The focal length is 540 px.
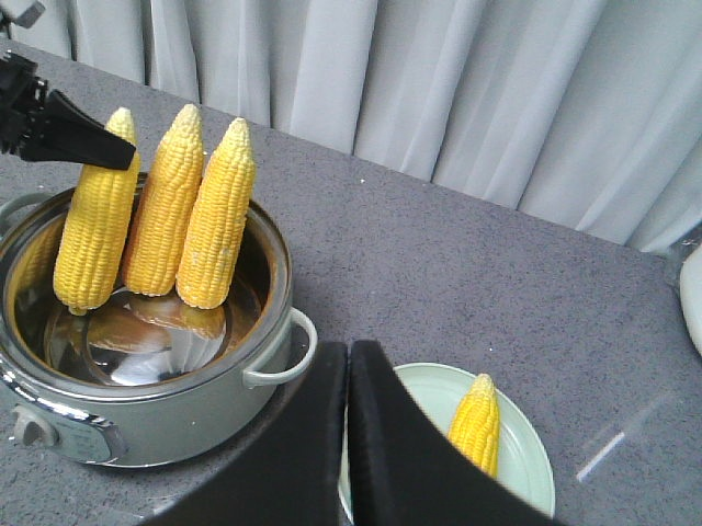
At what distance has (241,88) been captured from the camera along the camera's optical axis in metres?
0.79

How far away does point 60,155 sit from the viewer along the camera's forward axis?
1.302 feet

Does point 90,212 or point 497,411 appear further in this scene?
point 497,411

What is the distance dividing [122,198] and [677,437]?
0.59 metres

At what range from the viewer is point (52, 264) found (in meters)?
0.47

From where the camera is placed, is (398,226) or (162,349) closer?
(162,349)

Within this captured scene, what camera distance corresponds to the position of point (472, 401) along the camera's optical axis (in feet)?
1.65

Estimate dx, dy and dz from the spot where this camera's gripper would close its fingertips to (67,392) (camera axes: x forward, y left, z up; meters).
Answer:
(0.245, 0.189, -0.068)

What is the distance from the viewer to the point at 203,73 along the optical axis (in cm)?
81.5

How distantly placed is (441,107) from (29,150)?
482mm

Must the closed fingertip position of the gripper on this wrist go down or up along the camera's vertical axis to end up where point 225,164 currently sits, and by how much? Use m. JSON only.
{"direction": "up", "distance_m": 0.098}

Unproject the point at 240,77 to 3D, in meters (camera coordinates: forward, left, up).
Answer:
(0.772, 0.157, 0.239)

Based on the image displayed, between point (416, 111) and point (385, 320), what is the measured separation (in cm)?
30.0

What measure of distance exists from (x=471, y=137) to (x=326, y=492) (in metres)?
0.72

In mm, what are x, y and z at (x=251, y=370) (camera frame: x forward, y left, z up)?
(408, 75, -94)

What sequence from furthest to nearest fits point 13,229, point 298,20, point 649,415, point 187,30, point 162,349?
point 187,30 > point 298,20 > point 649,415 > point 162,349 > point 13,229

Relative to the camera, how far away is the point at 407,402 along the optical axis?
89mm

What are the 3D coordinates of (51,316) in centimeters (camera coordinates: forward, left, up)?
(46.8, 25.7, -6.0)

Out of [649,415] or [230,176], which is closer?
[230,176]

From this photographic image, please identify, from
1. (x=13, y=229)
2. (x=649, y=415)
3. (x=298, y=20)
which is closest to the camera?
(x=13, y=229)

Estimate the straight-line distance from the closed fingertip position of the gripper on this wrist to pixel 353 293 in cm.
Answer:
51.4

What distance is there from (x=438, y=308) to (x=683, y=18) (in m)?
0.40

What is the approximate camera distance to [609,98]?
65.2 cm

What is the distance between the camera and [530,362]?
1.978ft

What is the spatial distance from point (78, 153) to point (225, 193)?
113mm

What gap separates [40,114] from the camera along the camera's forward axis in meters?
0.38

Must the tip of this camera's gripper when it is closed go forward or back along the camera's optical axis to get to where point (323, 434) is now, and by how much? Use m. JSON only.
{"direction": "back", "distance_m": 0.041}
